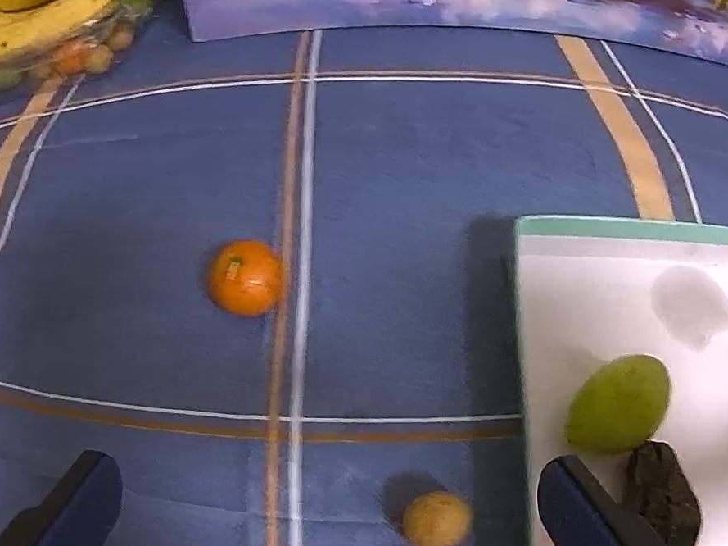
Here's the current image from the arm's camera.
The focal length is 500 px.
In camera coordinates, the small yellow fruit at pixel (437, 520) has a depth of 17.5 cm.
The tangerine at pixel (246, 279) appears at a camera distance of 22.4 cm.
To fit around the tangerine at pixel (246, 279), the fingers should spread 3.5 cm.
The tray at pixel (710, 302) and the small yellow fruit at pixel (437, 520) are 19.6 cm apart.
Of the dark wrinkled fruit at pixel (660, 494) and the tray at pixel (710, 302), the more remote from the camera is the tray.
